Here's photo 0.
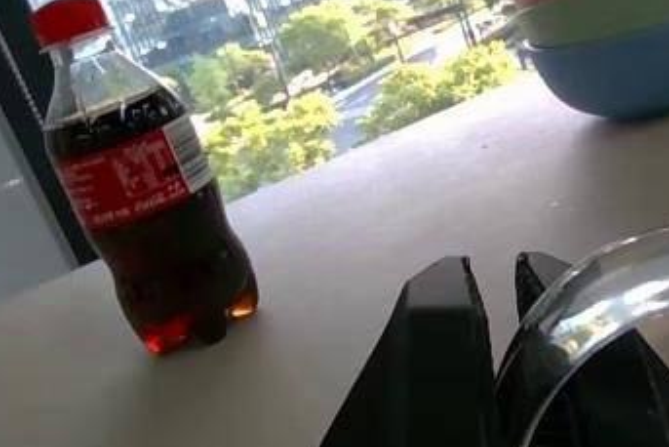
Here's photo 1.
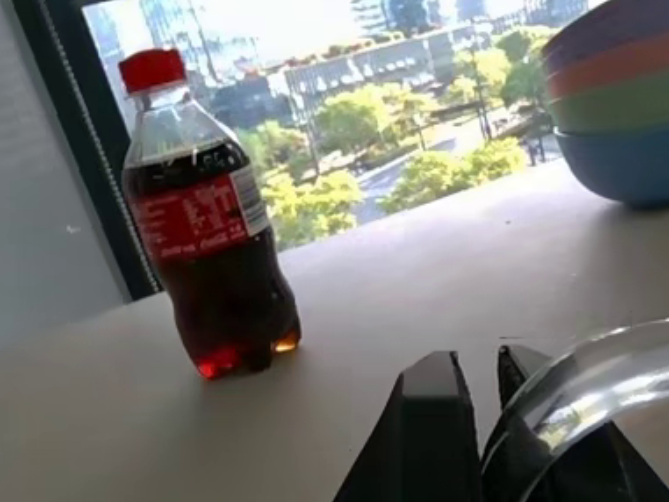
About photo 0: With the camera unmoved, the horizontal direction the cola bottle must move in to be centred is right.
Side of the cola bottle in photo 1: left.
